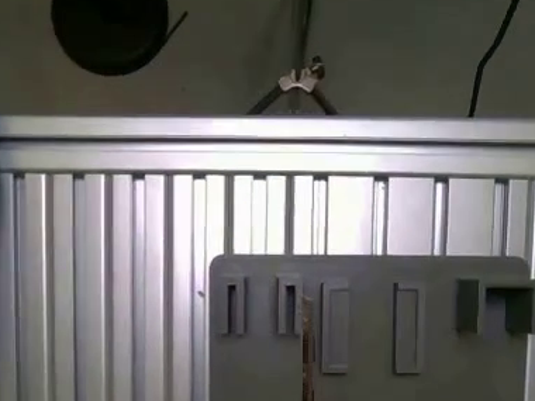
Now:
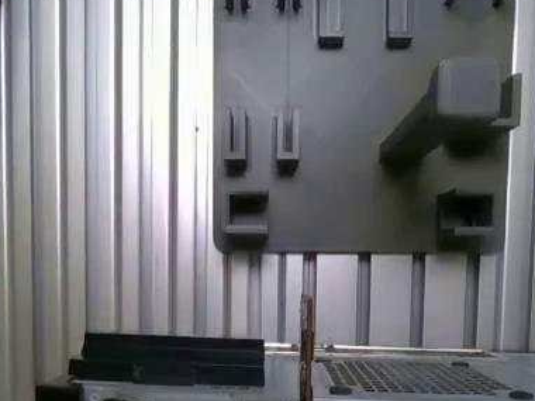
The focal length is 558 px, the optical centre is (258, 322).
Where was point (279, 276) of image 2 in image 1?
out of view
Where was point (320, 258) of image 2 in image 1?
out of view
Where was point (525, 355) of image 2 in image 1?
out of view
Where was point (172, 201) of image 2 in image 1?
out of view
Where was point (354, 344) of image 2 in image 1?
out of view
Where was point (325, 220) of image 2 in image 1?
out of view
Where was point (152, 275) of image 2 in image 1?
out of view
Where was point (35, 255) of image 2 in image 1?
out of view
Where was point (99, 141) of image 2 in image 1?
out of view
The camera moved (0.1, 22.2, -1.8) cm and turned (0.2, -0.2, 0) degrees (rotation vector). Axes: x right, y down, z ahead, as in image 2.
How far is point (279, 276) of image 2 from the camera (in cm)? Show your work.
Same point in image 1: out of view, so can't triangulate
Depth ≈ 40.0 cm
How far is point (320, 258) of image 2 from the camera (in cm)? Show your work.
Same point in image 1: out of view, so can't triangulate
Depth ≈ 39.8 cm
